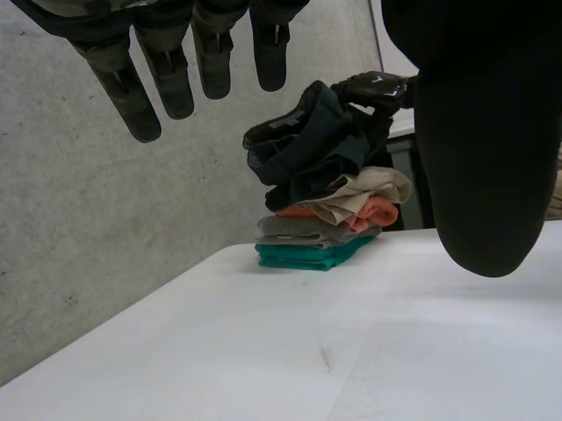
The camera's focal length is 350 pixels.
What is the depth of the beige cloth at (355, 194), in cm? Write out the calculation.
Actual size ~ 6.4 cm
Edges: (349, 175), (360, 209)
Size in pixels = sqrt((360 - 349)**2 + (209 - 175)**2) = 36 px
Distance = focal length * actual size / size in pixels = 350 * 6.4 / 36 = 62.2 cm
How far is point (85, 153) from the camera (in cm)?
70.0
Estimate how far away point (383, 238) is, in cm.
72.2
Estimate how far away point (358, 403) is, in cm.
32.3
